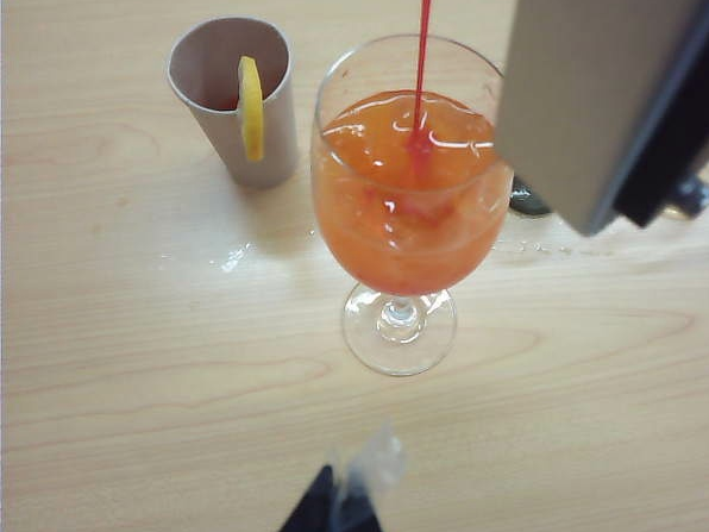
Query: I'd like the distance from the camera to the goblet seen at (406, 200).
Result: ~170 millimeters
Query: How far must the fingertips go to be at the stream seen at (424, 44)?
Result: ~149 millimeters
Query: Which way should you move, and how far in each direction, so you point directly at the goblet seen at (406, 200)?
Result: right 13 millimeters, then up 17 millimeters
